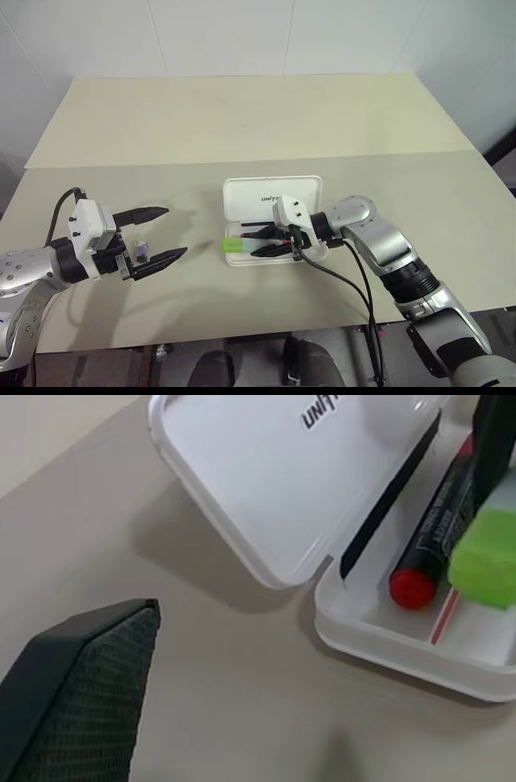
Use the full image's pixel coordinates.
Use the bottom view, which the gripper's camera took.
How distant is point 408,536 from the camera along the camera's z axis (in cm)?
26.6

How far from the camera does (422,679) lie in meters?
0.213

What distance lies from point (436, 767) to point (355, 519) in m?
0.109

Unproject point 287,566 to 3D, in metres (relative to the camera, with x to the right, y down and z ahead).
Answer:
(0.011, -0.008, 0.226)

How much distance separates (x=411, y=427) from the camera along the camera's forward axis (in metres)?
0.305

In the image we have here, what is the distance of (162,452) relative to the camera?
8.08 inches

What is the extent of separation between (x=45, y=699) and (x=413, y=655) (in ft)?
0.506

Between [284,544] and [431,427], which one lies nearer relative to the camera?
[284,544]

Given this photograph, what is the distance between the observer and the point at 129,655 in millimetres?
92

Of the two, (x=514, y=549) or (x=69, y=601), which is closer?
(x=514, y=549)

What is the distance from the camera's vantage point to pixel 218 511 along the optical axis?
0.687 feet

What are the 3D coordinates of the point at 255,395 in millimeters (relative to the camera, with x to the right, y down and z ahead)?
(-1, -74, 238)

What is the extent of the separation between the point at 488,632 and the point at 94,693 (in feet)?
0.582

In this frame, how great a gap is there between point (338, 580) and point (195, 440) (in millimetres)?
75

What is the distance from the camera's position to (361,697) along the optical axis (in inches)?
8.30

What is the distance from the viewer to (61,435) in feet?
1.176

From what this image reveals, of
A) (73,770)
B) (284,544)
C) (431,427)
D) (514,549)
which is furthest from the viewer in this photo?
(431,427)
